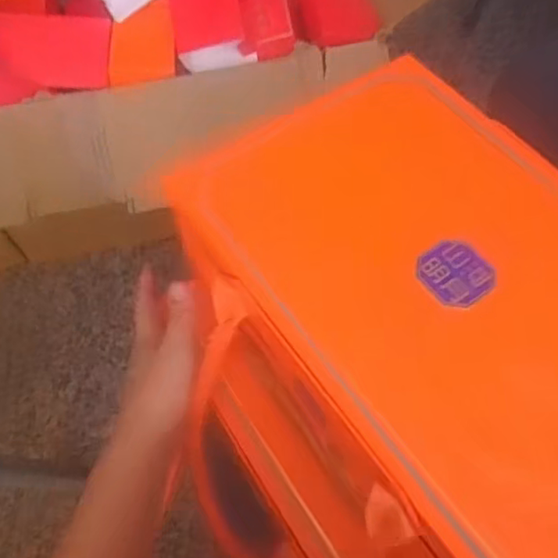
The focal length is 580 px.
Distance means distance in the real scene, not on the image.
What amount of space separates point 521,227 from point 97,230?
175.9cm

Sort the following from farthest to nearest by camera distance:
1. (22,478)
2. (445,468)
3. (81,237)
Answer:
(81,237) > (22,478) > (445,468)

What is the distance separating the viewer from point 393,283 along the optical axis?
37.1 cm

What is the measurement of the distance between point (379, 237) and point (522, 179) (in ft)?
0.348

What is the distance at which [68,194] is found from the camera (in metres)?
0.873

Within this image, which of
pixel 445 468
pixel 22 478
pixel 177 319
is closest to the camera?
pixel 445 468

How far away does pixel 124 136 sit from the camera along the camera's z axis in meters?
0.838

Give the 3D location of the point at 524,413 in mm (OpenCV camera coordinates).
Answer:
(138, 76, 330)

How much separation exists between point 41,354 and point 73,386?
90mm

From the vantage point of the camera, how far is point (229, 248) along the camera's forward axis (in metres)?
0.379

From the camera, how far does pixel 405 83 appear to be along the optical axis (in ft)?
1.467

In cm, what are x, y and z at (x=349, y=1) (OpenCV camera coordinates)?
(10.5, -41.4, 85.0)

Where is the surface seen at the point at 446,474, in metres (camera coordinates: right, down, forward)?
(0.090, 0.104, 0.315)

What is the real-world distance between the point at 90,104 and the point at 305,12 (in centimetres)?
34.2

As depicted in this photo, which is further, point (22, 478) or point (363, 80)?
point (22, 478)

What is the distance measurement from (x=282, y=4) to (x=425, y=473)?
2.463 feet

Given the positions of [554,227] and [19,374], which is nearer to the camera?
[554,227]

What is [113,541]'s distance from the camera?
38.6 cm

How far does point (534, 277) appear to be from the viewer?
36.2 cm

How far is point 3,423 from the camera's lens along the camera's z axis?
1073 mm

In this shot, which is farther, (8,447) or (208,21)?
(8,447)

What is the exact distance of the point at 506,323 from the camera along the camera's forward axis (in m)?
0.353
